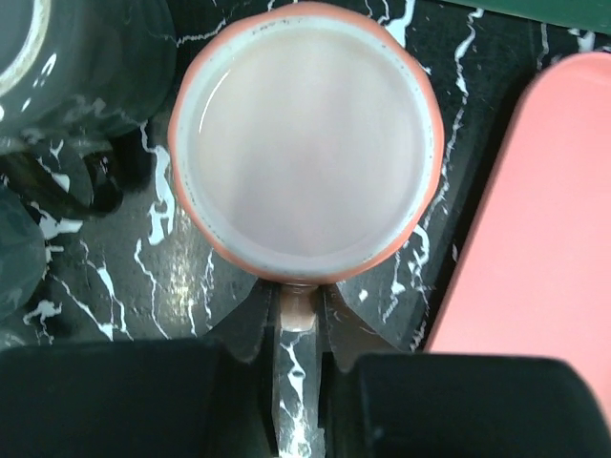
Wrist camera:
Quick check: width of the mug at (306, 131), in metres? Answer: 0.076
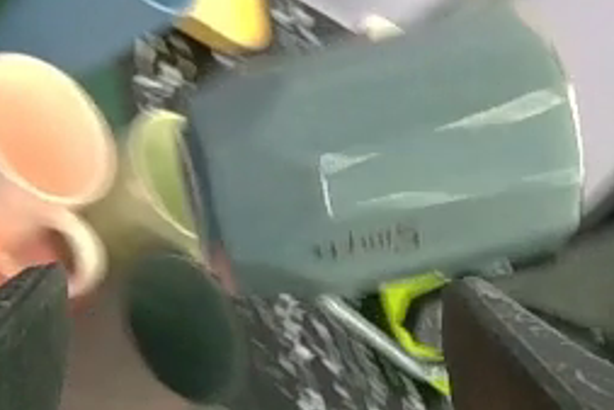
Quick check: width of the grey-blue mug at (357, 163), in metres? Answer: 0.071
